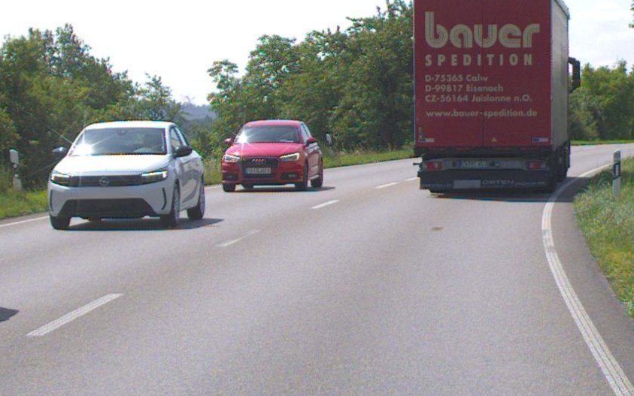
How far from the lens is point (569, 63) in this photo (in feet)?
152

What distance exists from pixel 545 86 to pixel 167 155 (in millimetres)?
11981

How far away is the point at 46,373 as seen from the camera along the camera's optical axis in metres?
15.3

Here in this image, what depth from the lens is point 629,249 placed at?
28.2 metres

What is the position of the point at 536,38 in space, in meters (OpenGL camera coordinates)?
(3.96, 2.85, -46.27)

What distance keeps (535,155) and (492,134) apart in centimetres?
359

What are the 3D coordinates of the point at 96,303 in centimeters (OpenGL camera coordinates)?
(-177, -85, -2081)

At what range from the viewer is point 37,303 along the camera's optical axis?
68.5 feet

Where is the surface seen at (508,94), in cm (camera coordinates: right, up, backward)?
(346, 186, -4633)

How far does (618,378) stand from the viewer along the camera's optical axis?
15.2m

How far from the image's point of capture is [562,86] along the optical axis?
46213 millimetres

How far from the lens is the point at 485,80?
4641cm

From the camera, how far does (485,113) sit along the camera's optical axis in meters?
46.4

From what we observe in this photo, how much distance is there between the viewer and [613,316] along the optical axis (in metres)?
19.5
